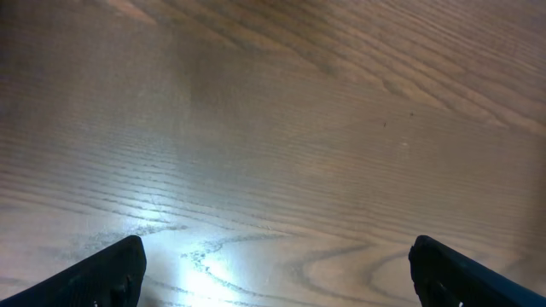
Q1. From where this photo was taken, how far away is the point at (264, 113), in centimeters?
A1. About 28.2 cm.

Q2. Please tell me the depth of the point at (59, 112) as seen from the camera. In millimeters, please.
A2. About 235 mm.

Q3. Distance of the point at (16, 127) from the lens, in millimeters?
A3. About 229 mm.

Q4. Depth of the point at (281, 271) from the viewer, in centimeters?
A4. About 31.2 cm.

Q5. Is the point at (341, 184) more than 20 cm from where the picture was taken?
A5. Yes.

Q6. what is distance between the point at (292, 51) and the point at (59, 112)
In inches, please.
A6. About 8.6 in.

